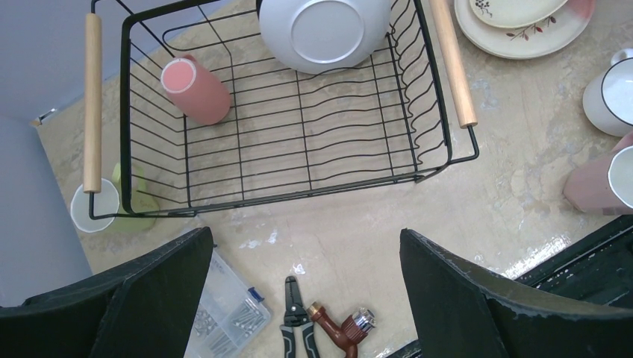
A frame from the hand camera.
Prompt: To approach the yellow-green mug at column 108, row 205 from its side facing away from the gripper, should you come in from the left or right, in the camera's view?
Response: left

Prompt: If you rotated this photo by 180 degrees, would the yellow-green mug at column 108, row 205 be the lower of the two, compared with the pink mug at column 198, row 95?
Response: no

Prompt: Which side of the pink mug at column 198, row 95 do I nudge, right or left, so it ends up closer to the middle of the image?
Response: left

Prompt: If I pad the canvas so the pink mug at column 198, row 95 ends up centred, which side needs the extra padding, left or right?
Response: left

